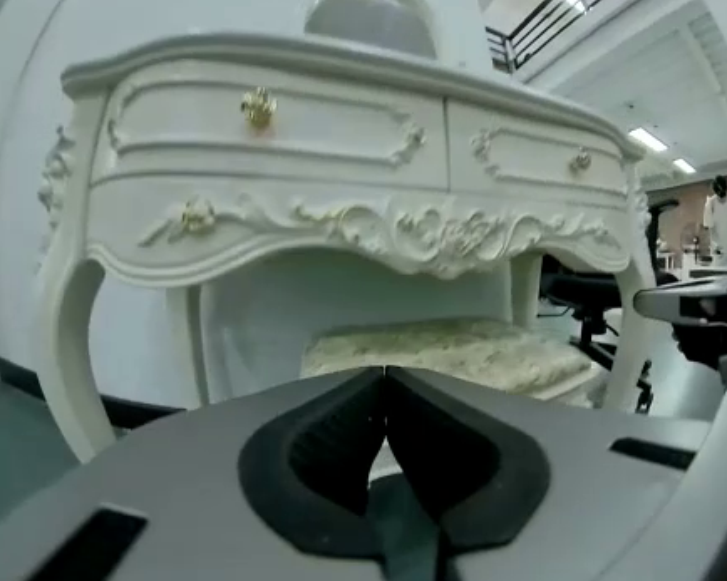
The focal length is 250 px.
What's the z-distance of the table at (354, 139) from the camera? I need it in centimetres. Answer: around 22.7 centimetres
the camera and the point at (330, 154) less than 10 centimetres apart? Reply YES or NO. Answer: NO
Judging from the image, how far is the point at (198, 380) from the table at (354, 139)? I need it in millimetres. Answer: around 655 millimetres
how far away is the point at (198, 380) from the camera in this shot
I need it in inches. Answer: around 22.8 inches
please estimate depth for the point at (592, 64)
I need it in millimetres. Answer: around 1319 millimetres
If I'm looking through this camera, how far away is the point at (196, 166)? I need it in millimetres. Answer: around 191 millimetres
